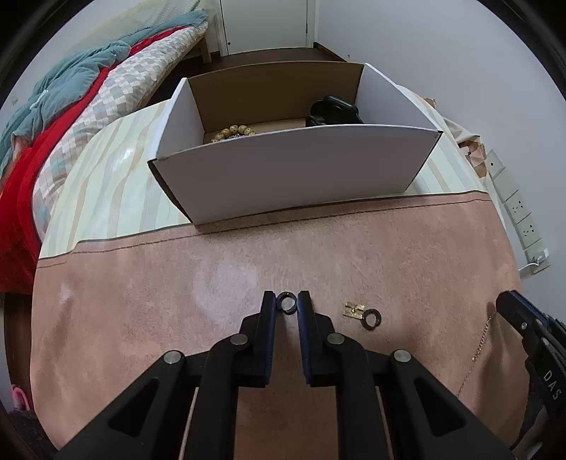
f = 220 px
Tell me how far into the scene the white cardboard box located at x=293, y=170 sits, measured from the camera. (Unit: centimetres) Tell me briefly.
11.9cm or so.
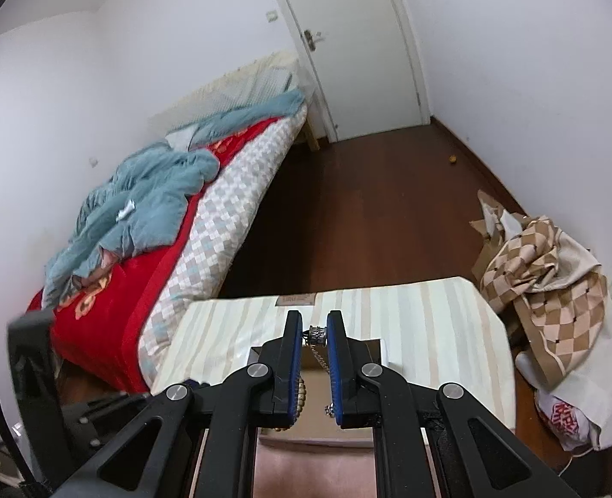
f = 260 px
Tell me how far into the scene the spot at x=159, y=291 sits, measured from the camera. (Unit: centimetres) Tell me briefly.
55.3cm or so.
